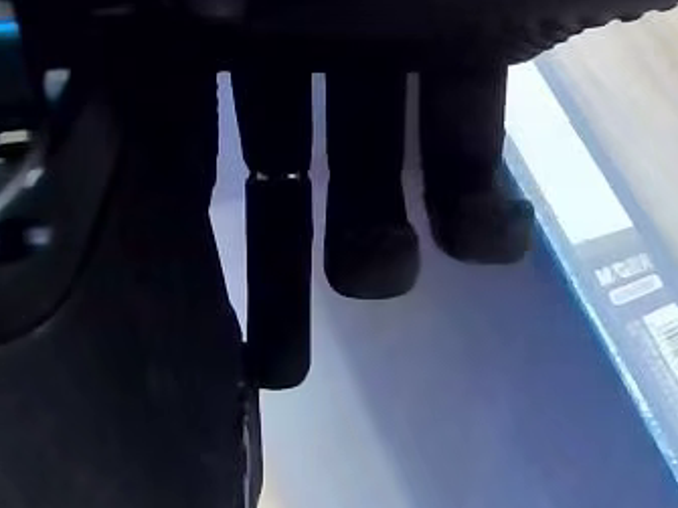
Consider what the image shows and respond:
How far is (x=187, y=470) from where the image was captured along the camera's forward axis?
0.223ft

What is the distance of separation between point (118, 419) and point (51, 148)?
2.6cm

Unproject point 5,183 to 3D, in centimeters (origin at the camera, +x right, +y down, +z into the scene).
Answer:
(-2.4, -0.5, 4.2)

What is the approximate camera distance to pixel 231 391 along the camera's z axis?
0.076 metres

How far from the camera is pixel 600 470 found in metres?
0.156

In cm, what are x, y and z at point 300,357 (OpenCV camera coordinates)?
(-0.8, 2.0, 11.9)

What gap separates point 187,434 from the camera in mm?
66

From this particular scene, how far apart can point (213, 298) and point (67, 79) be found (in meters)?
0.031

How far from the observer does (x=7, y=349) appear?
43mm

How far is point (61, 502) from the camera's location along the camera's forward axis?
0.189 feet

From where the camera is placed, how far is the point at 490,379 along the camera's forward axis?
0.609 ft

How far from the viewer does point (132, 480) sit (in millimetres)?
61

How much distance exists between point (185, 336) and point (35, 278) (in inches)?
0.87

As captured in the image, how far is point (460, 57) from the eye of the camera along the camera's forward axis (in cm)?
8.1

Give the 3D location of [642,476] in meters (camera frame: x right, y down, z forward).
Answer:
(0.065, 0.048, 0.143)
